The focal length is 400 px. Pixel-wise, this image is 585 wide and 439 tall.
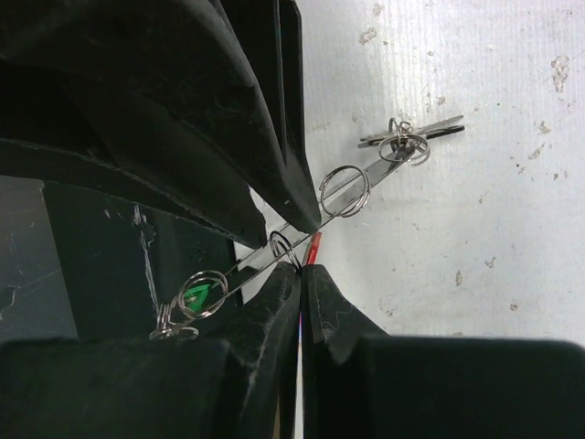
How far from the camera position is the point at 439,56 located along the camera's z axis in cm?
24.8

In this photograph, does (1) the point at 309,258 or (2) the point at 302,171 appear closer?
(2) the point at 302,171

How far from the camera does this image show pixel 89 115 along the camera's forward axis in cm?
9.0

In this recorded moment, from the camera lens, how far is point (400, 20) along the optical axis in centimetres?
24.7

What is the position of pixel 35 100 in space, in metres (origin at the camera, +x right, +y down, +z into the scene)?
(-0.051, -0.024, 0.080)

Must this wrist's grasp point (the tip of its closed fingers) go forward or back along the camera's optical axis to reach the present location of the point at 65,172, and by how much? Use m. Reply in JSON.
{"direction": "back", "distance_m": 0.056}

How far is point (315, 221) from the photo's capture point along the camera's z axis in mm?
143

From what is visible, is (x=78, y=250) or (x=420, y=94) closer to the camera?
(x=420, y=94)

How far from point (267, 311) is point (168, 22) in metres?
0.063

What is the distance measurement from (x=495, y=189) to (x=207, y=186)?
21.1cm

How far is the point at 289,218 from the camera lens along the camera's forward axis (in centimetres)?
13.4

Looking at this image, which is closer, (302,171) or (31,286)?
(302,171)

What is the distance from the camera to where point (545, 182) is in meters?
0.255

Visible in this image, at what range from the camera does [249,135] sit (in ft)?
0.309

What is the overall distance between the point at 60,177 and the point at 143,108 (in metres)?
0.028

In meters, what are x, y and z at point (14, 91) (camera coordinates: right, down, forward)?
(-0.053, -0.025, 0.077)

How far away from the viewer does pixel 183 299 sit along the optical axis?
30.3 centimetres

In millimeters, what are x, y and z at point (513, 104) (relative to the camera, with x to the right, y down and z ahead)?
(142, -74, 248)

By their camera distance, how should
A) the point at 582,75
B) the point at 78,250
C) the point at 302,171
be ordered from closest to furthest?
the point at 302,171 → the point at 582,75 → the point at 78,250

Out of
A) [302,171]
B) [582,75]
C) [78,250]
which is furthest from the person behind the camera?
[78,250]

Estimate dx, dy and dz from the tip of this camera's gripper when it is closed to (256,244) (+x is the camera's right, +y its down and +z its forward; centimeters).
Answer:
(-1.6, -0.8, 0.1)

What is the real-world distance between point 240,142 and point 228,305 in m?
0.223

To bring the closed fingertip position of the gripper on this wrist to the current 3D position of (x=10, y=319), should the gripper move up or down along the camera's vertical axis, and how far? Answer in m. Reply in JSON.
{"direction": "down", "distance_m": 0.063}

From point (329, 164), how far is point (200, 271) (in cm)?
12.3

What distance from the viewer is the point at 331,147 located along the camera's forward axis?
0.268m

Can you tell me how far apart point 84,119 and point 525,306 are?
0.292 meters

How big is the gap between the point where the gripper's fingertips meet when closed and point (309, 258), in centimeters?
13.2
